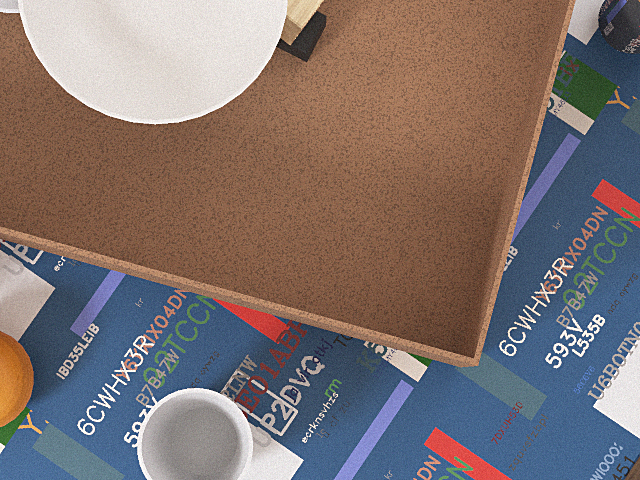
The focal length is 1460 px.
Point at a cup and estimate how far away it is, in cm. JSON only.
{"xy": [195, 438], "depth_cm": 110.9}
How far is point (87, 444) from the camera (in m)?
1.112
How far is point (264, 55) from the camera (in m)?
1.041
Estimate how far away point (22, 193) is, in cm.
112.7
